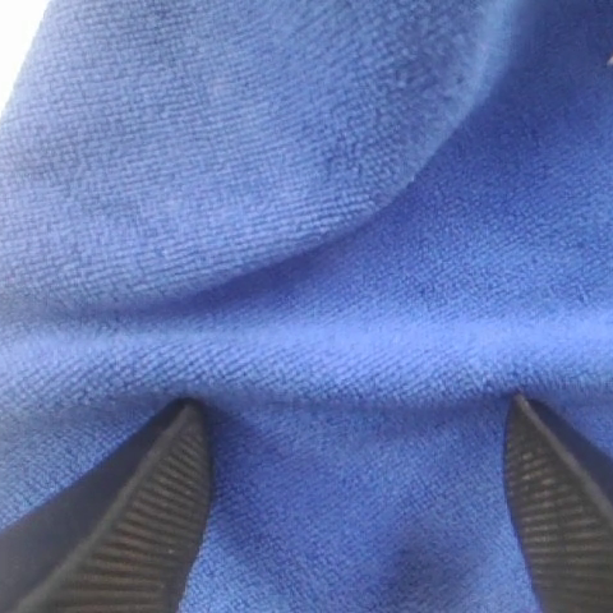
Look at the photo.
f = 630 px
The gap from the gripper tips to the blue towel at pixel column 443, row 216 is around 4.8 centimetres.
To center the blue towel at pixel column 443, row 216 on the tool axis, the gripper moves 1.8 centimetres to the right and 3.9 centimetres up.
